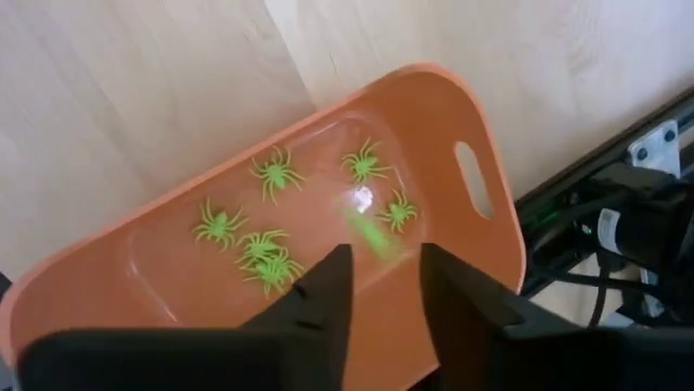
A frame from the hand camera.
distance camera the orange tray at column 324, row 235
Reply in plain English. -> Measured from the camera, the orange tray at column 324, row 235 is 9.8 inches away.
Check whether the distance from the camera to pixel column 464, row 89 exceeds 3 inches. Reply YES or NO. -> YES.
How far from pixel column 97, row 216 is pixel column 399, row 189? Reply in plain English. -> The actual distance between pixel column 399, row 189 and pixel column 97, row 216 is close to 7.6 inches.
